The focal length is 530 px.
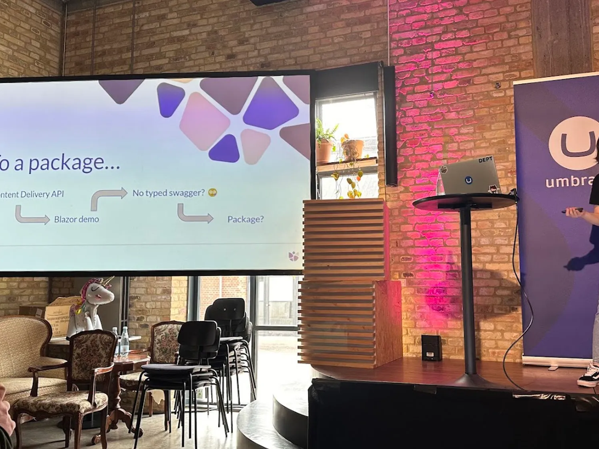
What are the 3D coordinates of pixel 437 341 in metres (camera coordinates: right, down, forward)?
(1.21, 1.03, 4.61)

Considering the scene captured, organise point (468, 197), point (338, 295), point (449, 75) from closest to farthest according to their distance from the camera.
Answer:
1. point (468, 197)
2. point (338, 295)
3. point (449, 75)

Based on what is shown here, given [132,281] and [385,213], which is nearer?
[385,213]

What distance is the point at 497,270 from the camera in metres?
4.51

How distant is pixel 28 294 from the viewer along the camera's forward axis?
674cm

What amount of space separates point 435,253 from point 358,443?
2514 millimetres

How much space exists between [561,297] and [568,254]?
0.36 meters

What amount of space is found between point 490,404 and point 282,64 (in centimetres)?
450

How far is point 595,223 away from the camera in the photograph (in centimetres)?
339

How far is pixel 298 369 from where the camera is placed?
697 cm

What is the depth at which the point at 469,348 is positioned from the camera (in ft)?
10.5

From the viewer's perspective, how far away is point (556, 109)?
14.3ft

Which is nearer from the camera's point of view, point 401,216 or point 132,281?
point 401,216

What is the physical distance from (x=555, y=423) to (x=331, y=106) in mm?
4193

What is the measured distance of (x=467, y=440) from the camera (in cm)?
245

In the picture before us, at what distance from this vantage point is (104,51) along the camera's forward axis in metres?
6.93

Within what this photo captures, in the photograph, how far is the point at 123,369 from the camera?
17.7 ft

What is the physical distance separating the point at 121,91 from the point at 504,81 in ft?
12.7

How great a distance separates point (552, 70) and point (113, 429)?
5475 mm

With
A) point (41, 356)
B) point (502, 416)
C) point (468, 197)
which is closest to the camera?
point (502, 416)

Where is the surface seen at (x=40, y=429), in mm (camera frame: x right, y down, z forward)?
(-2656, 2118, 5730)

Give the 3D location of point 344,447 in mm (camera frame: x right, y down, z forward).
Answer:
(227, 1120, 2678)

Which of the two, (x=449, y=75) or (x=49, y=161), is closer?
(x=449, y=75)
